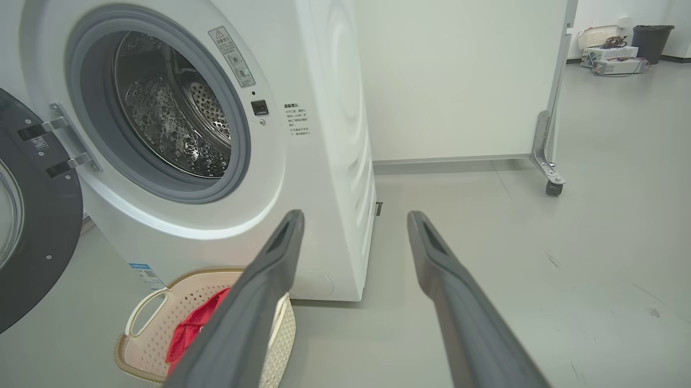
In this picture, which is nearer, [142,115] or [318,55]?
[318,55]

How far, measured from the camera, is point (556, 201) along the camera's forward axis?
0.79 meters

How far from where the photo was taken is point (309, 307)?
628 mm

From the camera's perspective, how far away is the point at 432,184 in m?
1.00

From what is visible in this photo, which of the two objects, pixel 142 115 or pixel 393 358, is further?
pixel 142 115

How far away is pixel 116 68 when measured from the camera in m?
0.46

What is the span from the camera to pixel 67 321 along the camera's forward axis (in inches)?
27.46

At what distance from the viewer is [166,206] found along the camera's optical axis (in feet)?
1.74

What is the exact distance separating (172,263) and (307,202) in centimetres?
39.2

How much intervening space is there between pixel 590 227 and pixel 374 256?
1.929 ft

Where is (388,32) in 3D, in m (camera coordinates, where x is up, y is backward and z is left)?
(0.540, -0.778, -0.142)

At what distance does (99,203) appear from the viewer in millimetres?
536

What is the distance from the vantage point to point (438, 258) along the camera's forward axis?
3.38 inches

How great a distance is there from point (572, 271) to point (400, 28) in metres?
0.79

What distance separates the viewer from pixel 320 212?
451 mm

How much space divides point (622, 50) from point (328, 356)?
119.78 inches

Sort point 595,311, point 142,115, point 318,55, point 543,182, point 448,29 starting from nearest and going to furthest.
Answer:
point 318,55 < point 595,311 < point 142,115 < point 448,29 < point 543,182

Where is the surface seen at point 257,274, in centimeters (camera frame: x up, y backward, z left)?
(-1.8, -7.7, 2.5)

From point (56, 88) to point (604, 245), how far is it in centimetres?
119.1

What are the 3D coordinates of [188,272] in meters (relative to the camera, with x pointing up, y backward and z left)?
(-0.133, -0.572, 0.335)

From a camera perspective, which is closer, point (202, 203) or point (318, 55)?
point (318, 55)

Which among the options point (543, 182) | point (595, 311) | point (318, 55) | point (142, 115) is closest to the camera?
point (318, 55)

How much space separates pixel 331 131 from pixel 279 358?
39.7cm
